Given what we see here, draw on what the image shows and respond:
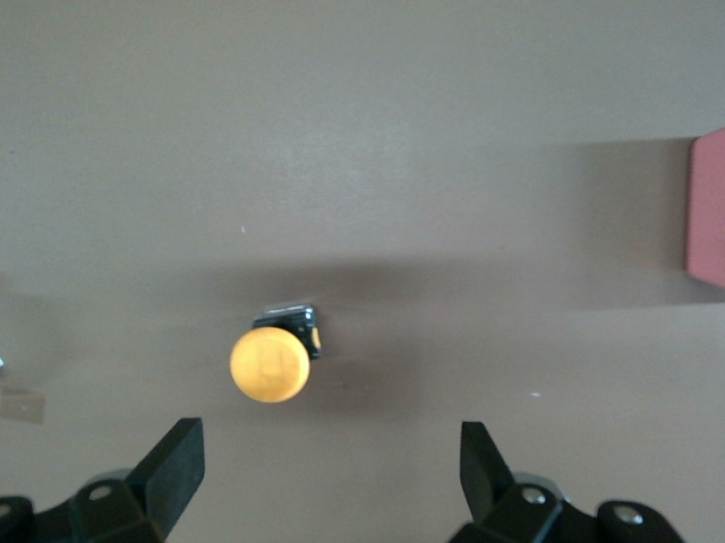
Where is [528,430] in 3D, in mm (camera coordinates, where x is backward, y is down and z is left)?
(-308, 111, -115)

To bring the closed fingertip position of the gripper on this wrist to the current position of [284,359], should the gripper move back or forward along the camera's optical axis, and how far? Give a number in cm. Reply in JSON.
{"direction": "forward", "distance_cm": 5.3}

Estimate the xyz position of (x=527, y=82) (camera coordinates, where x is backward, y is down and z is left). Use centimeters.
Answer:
(-28.0, -12.3, -10.4)

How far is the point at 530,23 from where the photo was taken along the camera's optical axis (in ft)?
0.90

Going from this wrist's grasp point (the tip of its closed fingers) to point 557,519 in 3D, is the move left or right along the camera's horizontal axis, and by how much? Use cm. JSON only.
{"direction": "right", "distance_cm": 5.4}

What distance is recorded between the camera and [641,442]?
1.024ft

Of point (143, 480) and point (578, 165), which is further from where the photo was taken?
point (578, 165)

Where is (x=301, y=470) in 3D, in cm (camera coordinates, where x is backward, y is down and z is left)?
(-30.7, 13.9, 4.5)

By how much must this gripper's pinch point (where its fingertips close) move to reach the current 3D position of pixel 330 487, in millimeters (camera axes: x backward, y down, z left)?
(-146, 92, 14)

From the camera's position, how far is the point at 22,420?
0.30m

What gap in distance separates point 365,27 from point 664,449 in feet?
1.17

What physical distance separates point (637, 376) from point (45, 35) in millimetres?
448

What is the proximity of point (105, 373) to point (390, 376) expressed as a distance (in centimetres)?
19.3

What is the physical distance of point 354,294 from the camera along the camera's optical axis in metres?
0.29

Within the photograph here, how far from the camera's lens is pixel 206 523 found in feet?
1.02

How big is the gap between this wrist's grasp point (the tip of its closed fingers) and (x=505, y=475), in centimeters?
6.8

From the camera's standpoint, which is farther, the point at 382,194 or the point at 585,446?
the point at 585,446

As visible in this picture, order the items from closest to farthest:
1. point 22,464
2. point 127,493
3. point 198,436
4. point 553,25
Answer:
point 127,493 → point 198,436 → point 553,25 → point 22,464

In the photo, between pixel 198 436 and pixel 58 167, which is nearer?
pixel 198 436

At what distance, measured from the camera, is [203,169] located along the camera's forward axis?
28.0 cm

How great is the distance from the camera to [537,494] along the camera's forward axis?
0.10m

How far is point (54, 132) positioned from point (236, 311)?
0.16 m

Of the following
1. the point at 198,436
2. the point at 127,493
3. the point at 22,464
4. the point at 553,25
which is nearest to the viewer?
the point at 127,493

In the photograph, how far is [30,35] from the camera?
26.8cm

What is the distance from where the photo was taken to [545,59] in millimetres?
278

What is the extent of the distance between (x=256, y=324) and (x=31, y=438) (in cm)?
18.9

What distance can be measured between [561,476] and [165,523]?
286 mm
